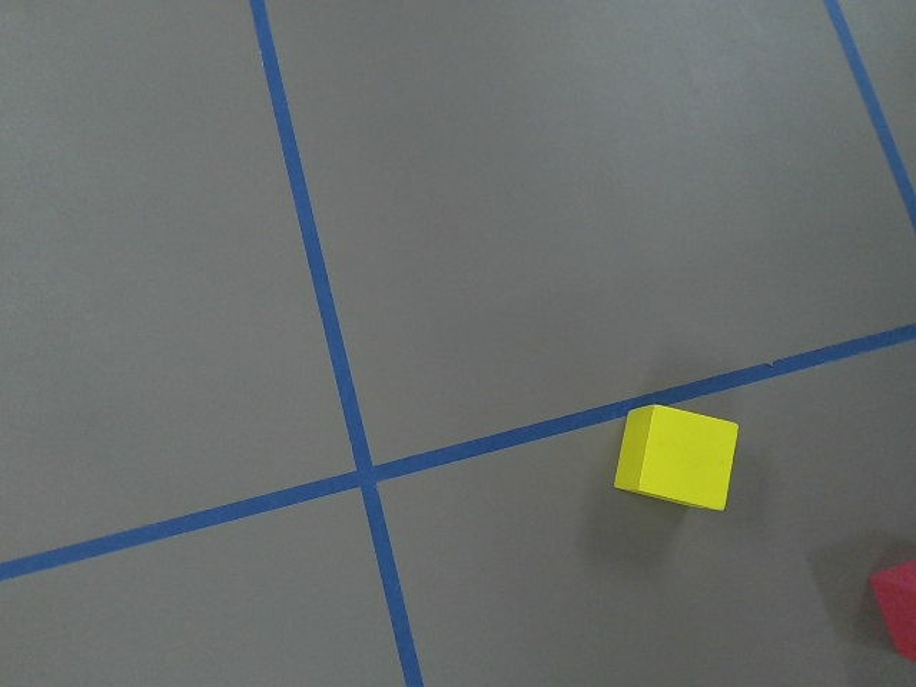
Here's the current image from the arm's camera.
Query: To pan the camera from the yellow block located at column 676, row 451 toward the red block located at column 895, row 586, which way should it not turn, left or right?
Result: left
Query: Discarding the one that sits higher in the picture, which of the red block located at column 895, row 586 or the yellow block located at column 676, row 451 is kept?
Result: the red block
Query: Which direction, left or right as seen by the camera, moves the yellow block located at column 676, row 451 horizontally farther from the red block located at column 895, row 586?
Result: left
